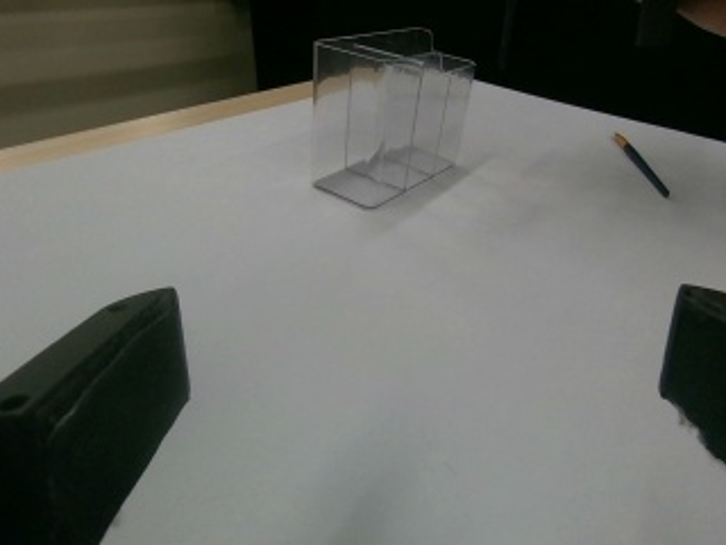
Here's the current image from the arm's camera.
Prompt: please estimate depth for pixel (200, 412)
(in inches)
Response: 7.8 inches

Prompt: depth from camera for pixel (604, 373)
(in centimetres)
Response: 23.5 centimetres

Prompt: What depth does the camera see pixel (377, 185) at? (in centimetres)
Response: 34.3 centimetres

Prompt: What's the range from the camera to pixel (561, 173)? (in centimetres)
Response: 43.4 centimetres

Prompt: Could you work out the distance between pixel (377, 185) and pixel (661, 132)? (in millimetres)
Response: 409 millimetres

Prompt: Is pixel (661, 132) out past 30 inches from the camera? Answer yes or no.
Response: no

